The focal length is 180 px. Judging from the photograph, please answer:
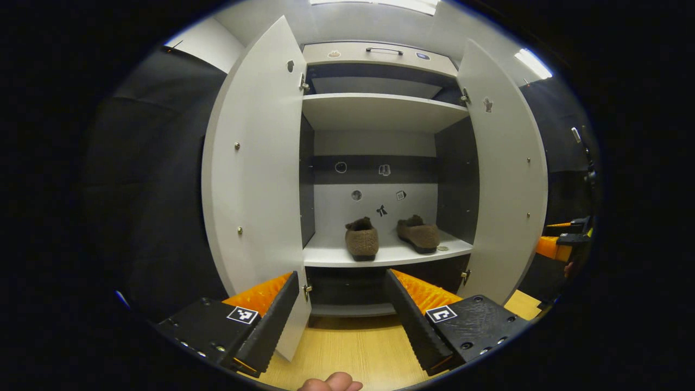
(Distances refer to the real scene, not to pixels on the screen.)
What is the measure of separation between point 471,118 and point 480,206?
0.279 m

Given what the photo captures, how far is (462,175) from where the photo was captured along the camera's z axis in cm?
43.4

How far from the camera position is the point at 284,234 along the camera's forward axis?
10.96 inches

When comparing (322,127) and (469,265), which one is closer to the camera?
(469,265)

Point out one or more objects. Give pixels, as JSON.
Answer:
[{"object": "handle", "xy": [385, 50]}]

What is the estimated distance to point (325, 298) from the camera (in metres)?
0.424

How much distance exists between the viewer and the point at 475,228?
1.169ft

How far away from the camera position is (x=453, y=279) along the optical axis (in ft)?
1.297

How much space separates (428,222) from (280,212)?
550mm

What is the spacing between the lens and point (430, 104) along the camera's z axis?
35.5 centimetres

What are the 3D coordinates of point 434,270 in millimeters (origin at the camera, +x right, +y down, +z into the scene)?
(324, 303, 529)

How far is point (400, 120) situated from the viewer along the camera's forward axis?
1.606ft

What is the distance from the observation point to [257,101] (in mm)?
164

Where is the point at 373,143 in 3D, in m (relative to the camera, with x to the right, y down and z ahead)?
(0.102, -0.226, 0.600)

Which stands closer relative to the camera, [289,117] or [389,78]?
[289,117]

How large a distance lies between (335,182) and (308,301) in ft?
1.440

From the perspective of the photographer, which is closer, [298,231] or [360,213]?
[298,231]

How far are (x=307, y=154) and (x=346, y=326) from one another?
607 millimetres
